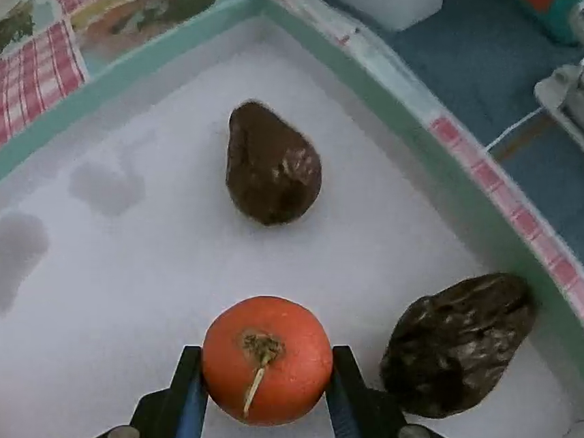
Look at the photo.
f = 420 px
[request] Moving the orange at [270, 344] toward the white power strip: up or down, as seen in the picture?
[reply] Up
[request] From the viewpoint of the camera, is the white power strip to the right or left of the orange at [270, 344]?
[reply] Right
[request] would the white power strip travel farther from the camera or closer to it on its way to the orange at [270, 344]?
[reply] Closer
